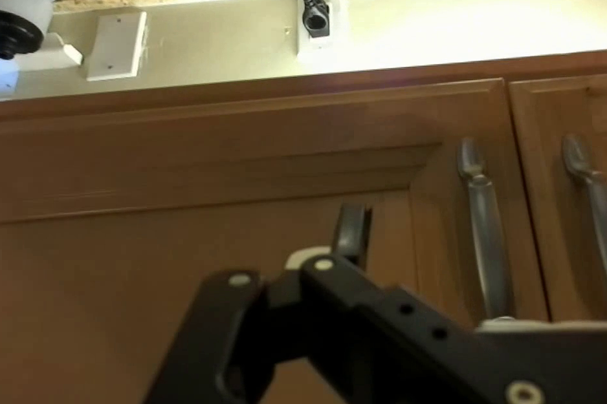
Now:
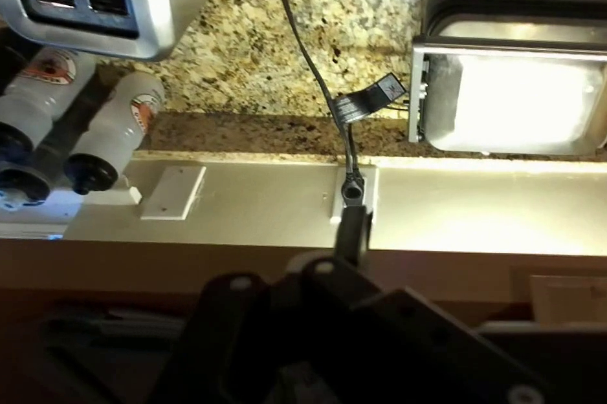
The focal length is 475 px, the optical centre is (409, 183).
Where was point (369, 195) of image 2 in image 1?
[336, 23]
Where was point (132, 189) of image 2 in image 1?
[67, 47]
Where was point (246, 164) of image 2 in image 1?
[191, 3]
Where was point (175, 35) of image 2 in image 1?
out of view
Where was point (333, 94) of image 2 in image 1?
out of view
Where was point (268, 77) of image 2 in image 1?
out of view
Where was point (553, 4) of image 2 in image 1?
out of view
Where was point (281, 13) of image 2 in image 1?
out of view
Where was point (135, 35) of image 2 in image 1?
out of view
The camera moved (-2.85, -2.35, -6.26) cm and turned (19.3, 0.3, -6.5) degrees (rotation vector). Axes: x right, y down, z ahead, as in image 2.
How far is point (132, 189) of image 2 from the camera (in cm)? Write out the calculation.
In image 1: (67, 47)
Lens distortion: small
Without the rotation = (67, 47) rotated by (-19.3, -0.3, 6.5) degrees = (88, 174)
Disparity in x = 88 - 132 = -44 px
Pixels from centre = 88 - 409 = -321 px
Depth = (focal length * move right - pixels from centre * move ahead) / disparity = (475 * (-2.85) - (-321) * (-6.26)) / (-44) = (-1353.75 - 2009.46) / (-44) = -3363.21 / (-44) = 76.4 cm
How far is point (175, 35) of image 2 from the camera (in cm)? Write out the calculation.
In image 1: out of view, so can't triangulate
Estimated depth: about 56.9 cm
